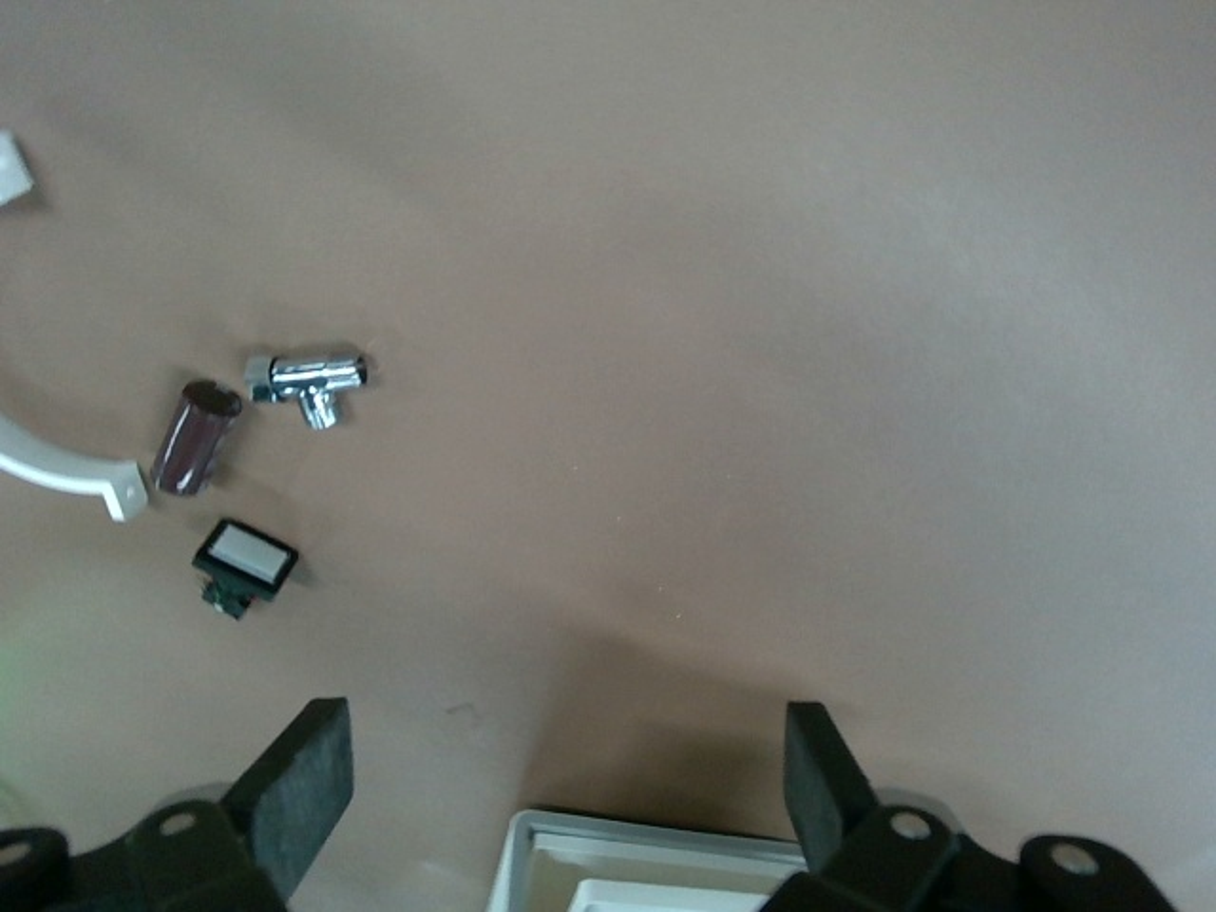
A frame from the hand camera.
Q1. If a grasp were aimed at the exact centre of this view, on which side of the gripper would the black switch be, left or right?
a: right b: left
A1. b: left

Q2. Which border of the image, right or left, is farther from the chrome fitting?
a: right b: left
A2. a: right

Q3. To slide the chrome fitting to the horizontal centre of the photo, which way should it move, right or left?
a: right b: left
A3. a: right

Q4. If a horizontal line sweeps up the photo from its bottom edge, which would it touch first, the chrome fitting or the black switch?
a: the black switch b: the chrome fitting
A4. a: the black switch

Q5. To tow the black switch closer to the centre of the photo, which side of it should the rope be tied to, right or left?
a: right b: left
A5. a: right

